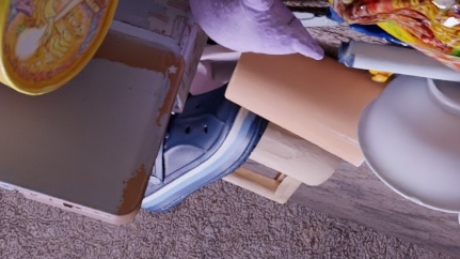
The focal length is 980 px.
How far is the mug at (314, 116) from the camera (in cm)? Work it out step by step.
Opposite edges: (227, 85), (363, 157)
Real span ≈ 12.5 cm
Apparent span = √((363 - 227)² + (157 - 85)²) = 154 px
Distance = focal length × real span / apparent span = 980 × 12.5 / 154 = 79.5 cm
